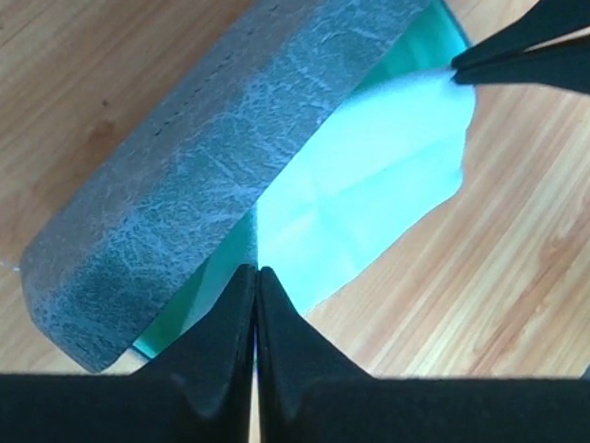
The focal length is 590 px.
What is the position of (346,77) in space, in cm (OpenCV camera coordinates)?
(1.0, -2.9, 11.8)

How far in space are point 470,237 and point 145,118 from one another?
156 millimetres

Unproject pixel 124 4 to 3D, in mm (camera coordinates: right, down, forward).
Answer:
(-52, -66, 173)

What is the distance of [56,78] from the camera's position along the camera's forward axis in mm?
167

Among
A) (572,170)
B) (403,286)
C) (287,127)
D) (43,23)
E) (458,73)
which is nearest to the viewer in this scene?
(287,127)

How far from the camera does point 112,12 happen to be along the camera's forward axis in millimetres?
172

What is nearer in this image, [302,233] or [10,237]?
[10,237]

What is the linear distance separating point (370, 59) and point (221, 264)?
0.219ft

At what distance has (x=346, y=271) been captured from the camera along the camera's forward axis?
204 millimetres

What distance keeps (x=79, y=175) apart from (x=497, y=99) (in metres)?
0.178

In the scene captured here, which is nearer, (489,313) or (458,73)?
(458,73)

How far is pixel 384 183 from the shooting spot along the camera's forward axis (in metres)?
0.200

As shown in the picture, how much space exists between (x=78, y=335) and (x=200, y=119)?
0.046 meters

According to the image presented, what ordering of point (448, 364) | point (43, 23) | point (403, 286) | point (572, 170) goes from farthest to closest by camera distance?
point (572, 170)
point (448, 364)
point (403, 286)
point (43, 23)

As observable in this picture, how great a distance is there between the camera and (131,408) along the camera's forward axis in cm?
3.3

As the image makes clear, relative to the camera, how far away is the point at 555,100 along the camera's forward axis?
277mm

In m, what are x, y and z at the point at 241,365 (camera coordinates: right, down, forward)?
(-0.008, 0.021, 0.085)

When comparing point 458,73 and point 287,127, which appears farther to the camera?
point 458,73

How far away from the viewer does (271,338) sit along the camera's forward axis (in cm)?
9.6

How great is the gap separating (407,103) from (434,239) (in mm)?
80

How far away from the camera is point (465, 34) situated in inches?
8.65

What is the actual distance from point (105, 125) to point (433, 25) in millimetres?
119

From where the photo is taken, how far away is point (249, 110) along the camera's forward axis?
0.110m
